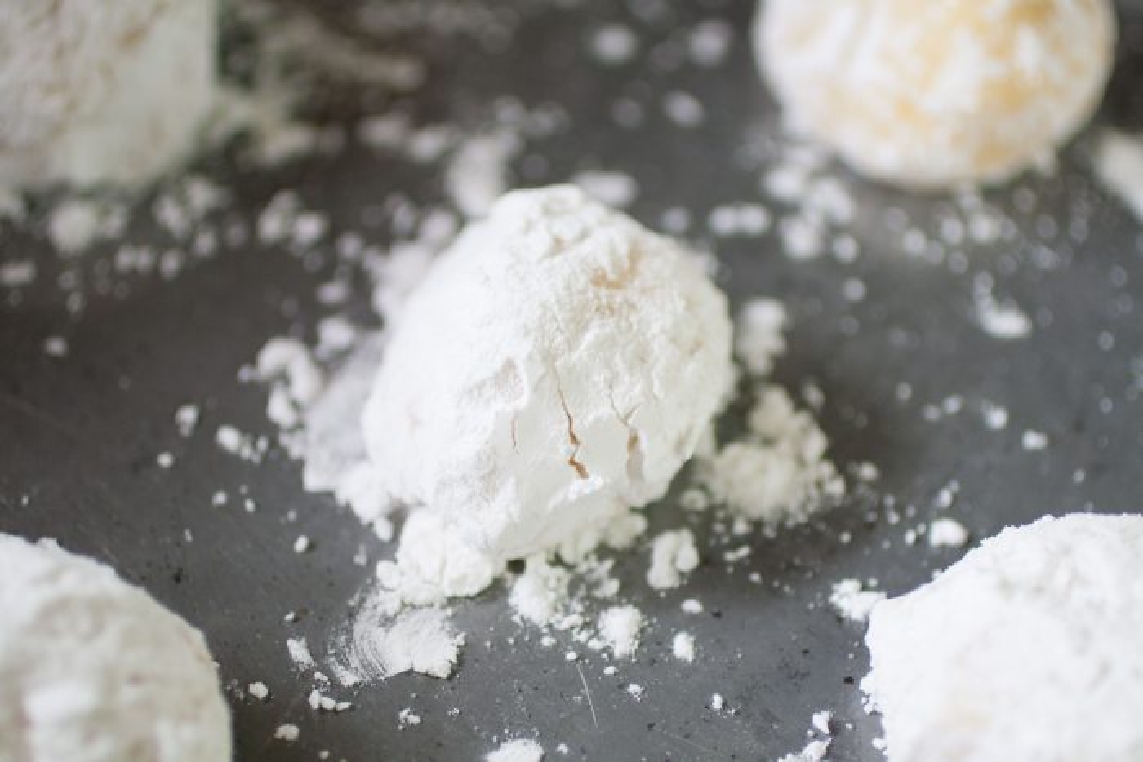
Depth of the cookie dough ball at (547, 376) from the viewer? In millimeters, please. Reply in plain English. The range from the camera to the cookie dough ball at (547, 376) is 157 millimetres.
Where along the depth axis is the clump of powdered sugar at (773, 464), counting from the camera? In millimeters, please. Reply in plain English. The depth at the clump of powdered sugar at (773, 464) is 173 millimetres.
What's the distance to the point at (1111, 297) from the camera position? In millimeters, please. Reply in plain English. Seen from the camera, the point at (1111, 297) lies at a depth of 187 millimetres.
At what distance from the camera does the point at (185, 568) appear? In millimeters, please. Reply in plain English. The estimated depth of the point at (185, 568) from the camera is 165 millimetres.
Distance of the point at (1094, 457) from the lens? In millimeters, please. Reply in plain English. The distance from the camera to the point at (1094, 457) is 175 millimetres.
